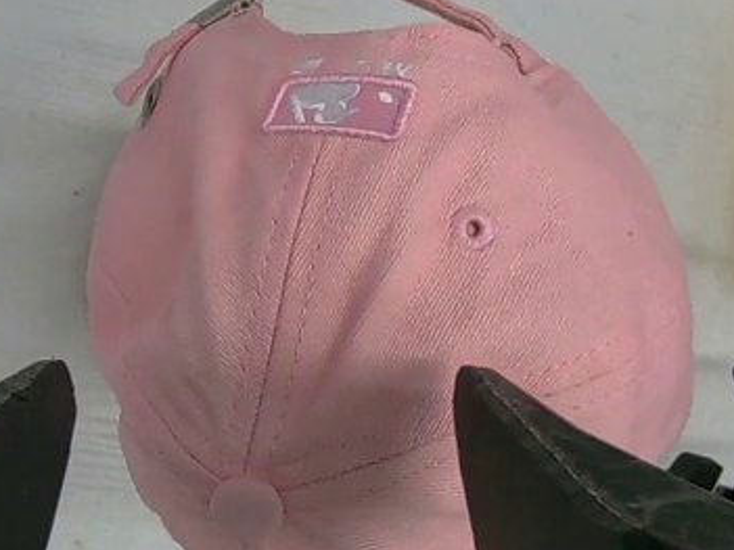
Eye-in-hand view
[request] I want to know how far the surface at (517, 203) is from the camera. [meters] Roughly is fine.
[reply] around 0.16 meters
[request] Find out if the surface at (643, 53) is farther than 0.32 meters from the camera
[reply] yes
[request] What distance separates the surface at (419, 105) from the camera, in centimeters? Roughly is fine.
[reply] around 16 centimeters
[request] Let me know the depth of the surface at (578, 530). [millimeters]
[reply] around 87 millimeters
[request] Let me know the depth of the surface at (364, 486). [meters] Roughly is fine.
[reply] around 0.16 meters
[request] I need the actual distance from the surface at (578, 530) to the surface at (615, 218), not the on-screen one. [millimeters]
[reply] around 105 millimeters
